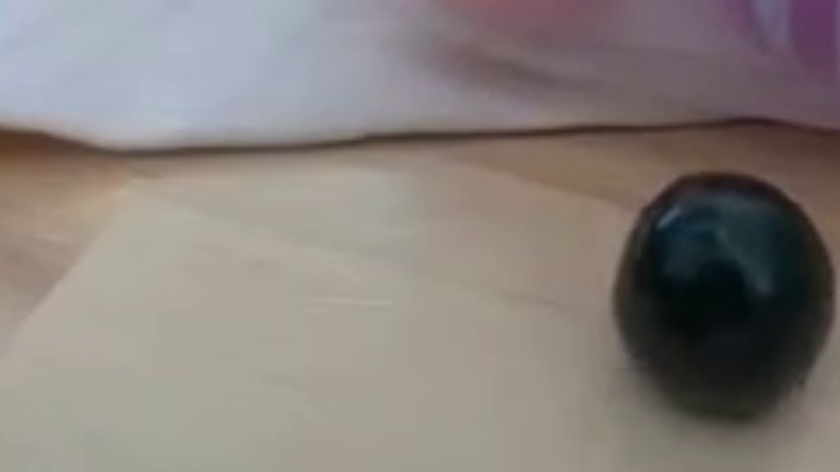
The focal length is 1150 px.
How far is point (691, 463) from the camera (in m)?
0.116
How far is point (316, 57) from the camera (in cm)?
15.3
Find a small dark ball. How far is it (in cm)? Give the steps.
Pixel: (726, 291)
Opposite edges: (641, 212), (807, 378)
Apparent size = √((807 - 641)² + (378 - 212)²) = 235 px
Physical size ≈ 2.3 cm
Depth = focal length × physical size / apparent size = 1150 × 2.3 / 235 = 11.3 cm
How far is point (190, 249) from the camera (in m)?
0.138
